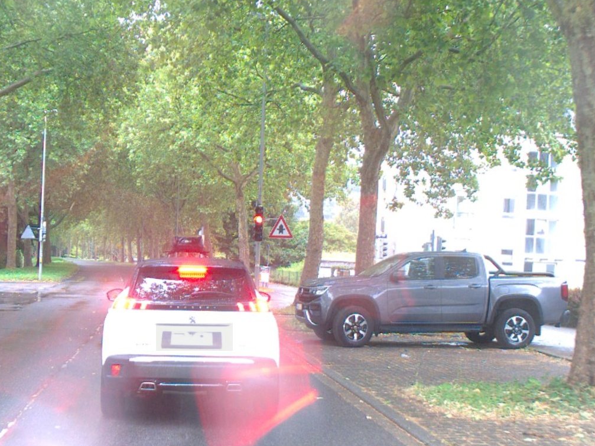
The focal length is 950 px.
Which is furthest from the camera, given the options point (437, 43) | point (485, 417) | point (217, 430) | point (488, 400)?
point (437, 43)

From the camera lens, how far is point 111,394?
28.7 feet

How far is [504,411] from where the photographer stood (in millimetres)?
9951

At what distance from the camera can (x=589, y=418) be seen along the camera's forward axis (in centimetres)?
984

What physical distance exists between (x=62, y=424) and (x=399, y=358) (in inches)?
332

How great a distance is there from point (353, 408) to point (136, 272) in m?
2.95

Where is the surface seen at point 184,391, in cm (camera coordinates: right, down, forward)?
(-105, 149, 878)

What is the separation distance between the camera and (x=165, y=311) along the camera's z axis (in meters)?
8.77

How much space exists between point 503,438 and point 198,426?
2.74 meters

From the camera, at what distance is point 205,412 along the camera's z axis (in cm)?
877

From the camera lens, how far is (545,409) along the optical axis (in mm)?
10102

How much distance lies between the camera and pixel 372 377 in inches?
520

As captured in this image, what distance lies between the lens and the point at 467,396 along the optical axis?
10841 millimetres

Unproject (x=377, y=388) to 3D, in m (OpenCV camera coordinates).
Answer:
(0.98, 1.95, 11.79)

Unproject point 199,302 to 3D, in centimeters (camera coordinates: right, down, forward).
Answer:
(-92, 71, 892)

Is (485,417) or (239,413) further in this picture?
(485,417)

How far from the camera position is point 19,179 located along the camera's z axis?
6701 centimetres

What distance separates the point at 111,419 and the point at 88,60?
24.2 metres

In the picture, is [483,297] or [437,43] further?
[483,297]

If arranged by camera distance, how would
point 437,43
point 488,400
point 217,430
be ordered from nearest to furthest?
point 217,430, point 488,400, point 437,43

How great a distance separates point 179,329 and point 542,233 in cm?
5366

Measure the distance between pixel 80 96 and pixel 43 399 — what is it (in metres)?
24.4

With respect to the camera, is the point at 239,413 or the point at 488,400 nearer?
the point at 239,413
